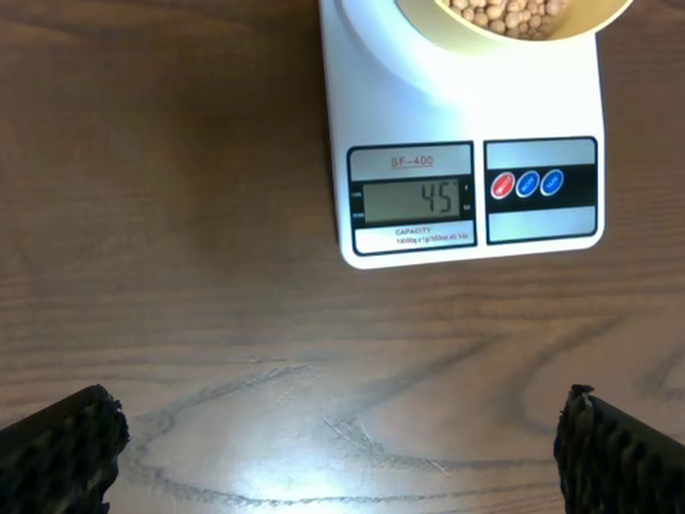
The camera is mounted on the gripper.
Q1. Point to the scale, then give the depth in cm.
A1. (471, 157), 24.3 centimeters

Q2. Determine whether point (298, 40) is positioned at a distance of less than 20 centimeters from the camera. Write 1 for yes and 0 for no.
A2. 0

